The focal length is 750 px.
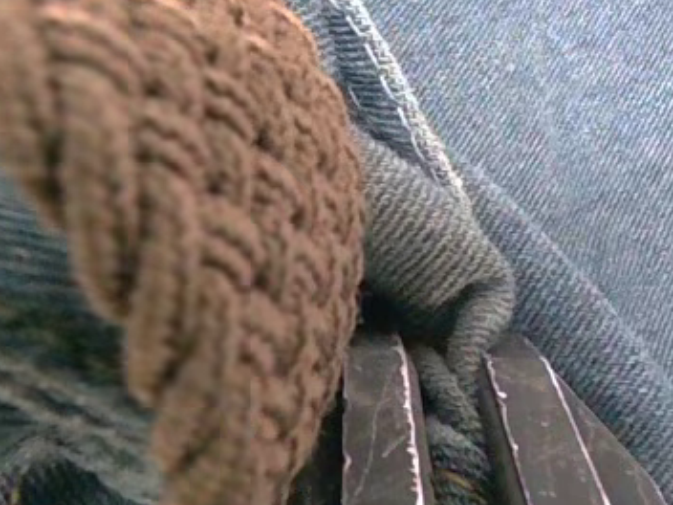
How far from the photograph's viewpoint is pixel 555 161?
0.115m

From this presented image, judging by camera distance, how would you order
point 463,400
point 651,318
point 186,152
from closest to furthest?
point 186,152, point 463,400, point 651,318

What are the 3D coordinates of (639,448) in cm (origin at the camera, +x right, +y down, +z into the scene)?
(3.7, 2.4, 9.0)

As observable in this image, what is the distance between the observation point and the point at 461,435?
7.5cm

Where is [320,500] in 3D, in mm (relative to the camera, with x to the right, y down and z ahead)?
(-1, 21, 64)

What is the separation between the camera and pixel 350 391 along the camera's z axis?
0.073 metres

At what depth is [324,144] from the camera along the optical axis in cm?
6.9

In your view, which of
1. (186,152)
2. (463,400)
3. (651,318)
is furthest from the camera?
(651,318)

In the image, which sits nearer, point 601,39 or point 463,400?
point 463,400

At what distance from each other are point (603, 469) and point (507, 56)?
75mm

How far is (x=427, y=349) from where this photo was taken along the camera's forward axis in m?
0.086

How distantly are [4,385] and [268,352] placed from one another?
2.2 centimetres

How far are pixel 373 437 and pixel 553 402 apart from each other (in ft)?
0.064

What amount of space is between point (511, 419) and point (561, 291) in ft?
0.102

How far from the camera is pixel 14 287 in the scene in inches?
2.42

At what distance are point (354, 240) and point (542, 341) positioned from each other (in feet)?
0.111

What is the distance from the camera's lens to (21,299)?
0.202 ft

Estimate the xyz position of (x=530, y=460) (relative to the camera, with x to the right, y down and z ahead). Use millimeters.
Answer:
(18, 19, 67)

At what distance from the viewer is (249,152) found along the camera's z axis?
6.1 cm

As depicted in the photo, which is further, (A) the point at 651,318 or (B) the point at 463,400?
(A) the point at 651,318

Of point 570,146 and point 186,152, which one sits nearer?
point 186,152

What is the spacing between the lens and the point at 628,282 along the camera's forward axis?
109 mm
